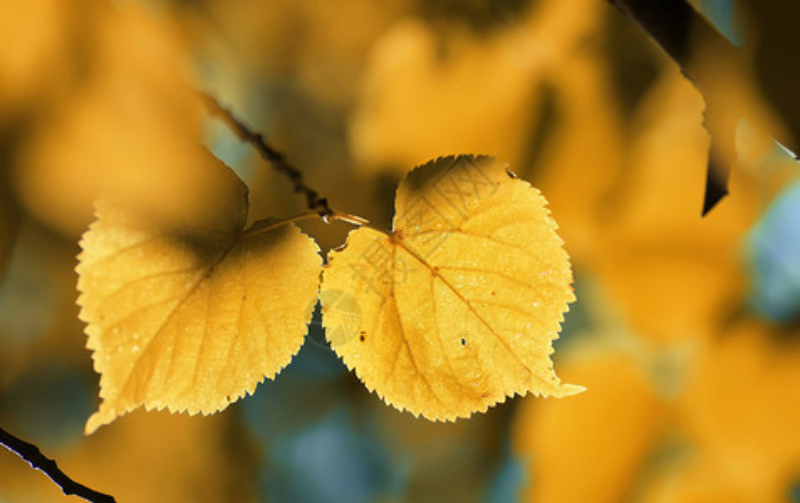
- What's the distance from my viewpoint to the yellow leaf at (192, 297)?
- around 20.0 centimeters
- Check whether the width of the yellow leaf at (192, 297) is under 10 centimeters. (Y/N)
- Y
